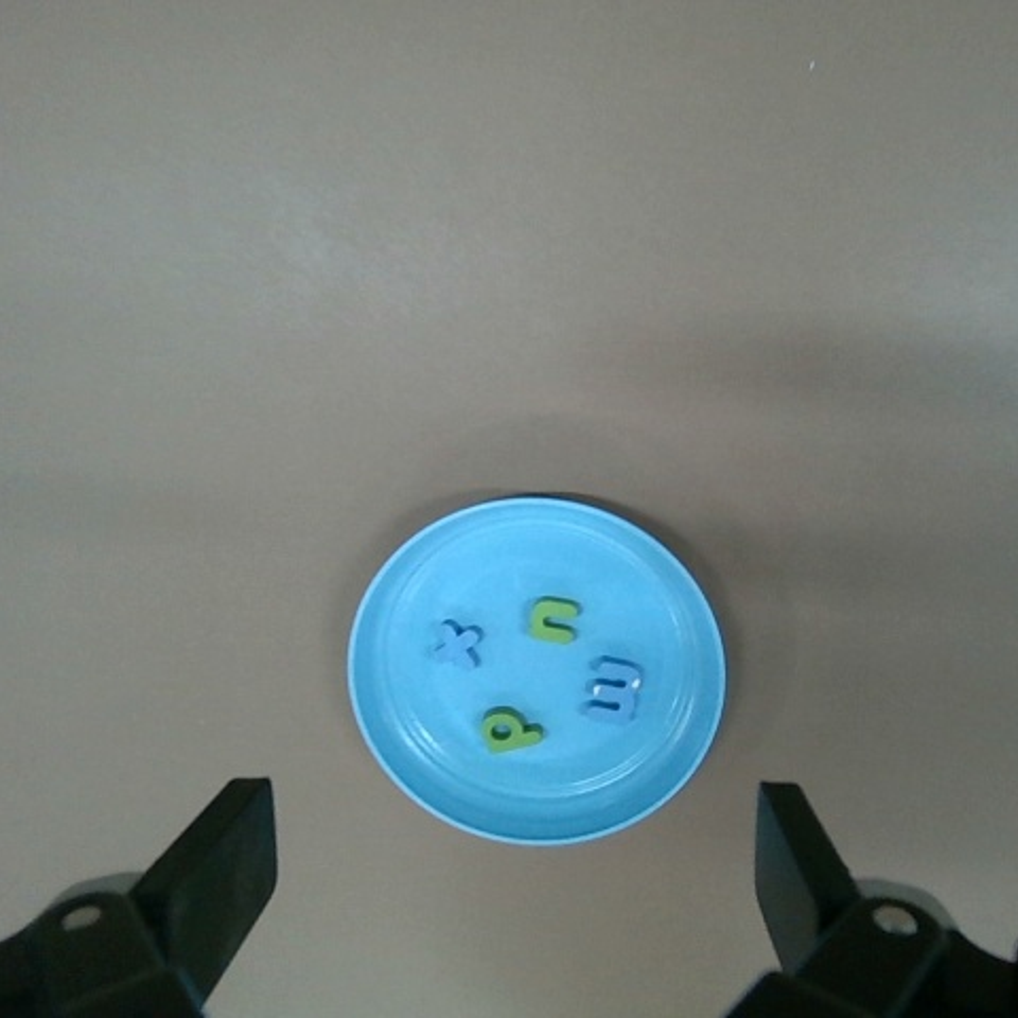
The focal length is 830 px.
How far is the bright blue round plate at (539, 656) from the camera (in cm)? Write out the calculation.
Real size ≈ 20.0 cm
Edges: (348, 670), (724, 670)
Apparent size = 724 − 348 = 376 px
Depth = focal length × real size ÷ apparent size = 830 × 20.0 ÷ 376 = 44.1 cm
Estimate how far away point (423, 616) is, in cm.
45.2
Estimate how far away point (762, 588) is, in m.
0.446
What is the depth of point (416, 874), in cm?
49.9
